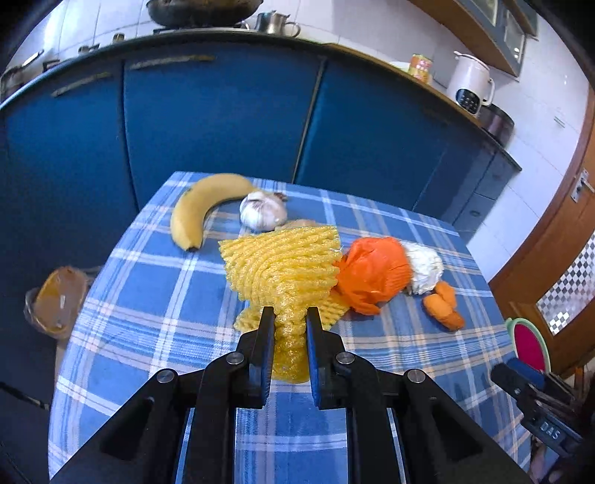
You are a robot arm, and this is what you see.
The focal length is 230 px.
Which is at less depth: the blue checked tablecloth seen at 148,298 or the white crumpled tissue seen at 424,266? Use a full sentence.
For the blue checked tablecloth seen at 148,298 versus the white crumpled tissue seen at 424,266, closer to the camera is the blue checked tablecloth.
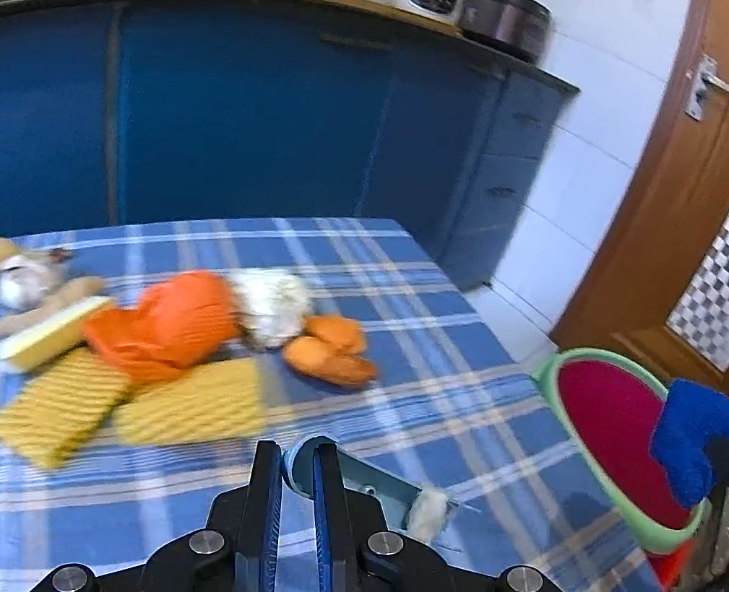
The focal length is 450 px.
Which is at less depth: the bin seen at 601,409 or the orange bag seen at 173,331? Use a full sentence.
For the bin seen at 601,409 versus the orange bag seen at 173,331, closer to the camera is the orange bag.
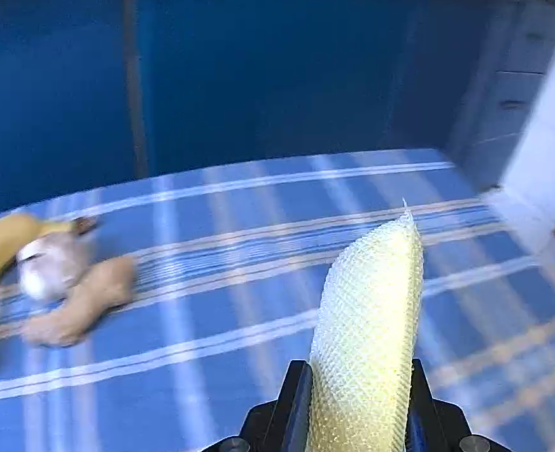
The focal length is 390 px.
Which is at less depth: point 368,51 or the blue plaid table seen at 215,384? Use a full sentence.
For point 368,51 versus the blue plaid table seen at 215,384, closer to the camera is the blue plaid table seen at 215,384.
